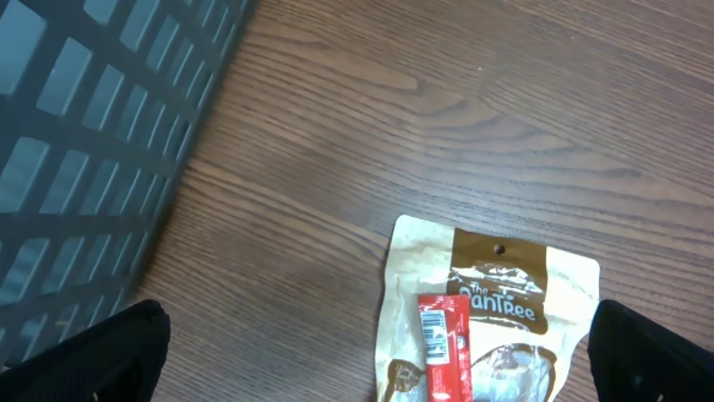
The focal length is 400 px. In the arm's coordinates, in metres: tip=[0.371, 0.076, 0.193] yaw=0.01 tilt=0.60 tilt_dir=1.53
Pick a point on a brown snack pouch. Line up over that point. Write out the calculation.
Brown snack pouch: at (494, 292)
Spot straight below the gripper: (360, 268)
Gap right in the picture ≈ 0.091 m
Gap up in the picture ≈ -0.014 m
Picture right, in the arm's axes = (cos(yaw), sin(yaw)) = (cos(0.01), sin(0.01)) = (1.000, 0.010)
Picture up, in the arm's axes = (-sin(yaw), cos(yaw)) = (-0.010, 1.000)
Move = gap right × picture right + gap up × picture up = 0.091 × (1.000, 0.010) + (-0.014) × (-0.010, 1.000) = (0.091, -0.013) m
Target = tip + move = (0.371, 0.076) + (0.091, -0.013) = (0.462, 0.063) m
Length of the move = √(0.091² + (-0.013)²) = 0.092 m
Lined up before the move (within 0.02 m)? 0.092 ≥ 0.02, so no
